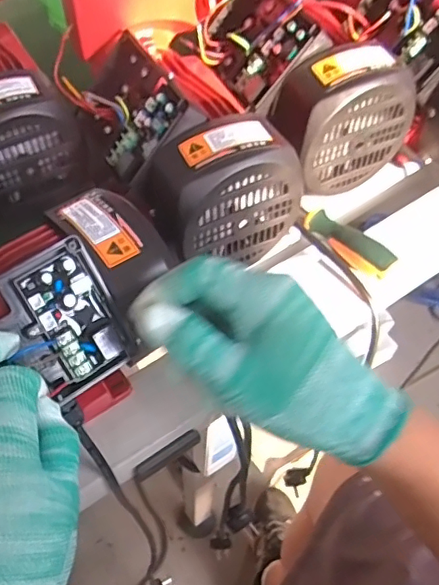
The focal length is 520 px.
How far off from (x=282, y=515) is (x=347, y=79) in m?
0.796

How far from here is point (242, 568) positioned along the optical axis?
962mm

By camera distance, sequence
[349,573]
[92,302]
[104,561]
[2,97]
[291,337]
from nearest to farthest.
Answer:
[291,337]
[92,302]
[2,97]
[349,573]
[104,561]

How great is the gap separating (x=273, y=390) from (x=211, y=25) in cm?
42.7

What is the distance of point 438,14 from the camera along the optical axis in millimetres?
525

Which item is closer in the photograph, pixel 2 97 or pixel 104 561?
pixel 2 97

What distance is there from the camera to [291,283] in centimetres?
27.3

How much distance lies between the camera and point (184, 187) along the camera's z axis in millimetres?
397

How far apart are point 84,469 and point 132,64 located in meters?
0.345

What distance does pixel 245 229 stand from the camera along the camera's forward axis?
44.2 centimetres

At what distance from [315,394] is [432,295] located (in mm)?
1266

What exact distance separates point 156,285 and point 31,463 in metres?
0.119

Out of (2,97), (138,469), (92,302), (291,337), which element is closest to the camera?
(291,337)

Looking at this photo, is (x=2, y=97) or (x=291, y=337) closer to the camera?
(x=291, y=337)

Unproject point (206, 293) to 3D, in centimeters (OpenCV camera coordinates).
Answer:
(-0.8, 0.3, 28.6)

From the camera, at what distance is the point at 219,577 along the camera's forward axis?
963 millimetres

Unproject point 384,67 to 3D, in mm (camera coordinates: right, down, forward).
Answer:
(130, -177, 472)

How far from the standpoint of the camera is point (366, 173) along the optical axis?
1.776 feet

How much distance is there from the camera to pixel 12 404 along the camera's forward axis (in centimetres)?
25.0

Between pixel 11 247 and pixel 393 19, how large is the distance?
433mm

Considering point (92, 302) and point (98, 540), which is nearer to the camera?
point (92, 302)

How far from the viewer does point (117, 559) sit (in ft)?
3.194

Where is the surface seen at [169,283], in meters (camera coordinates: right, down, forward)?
(-0.029, -0.003, 0.295)
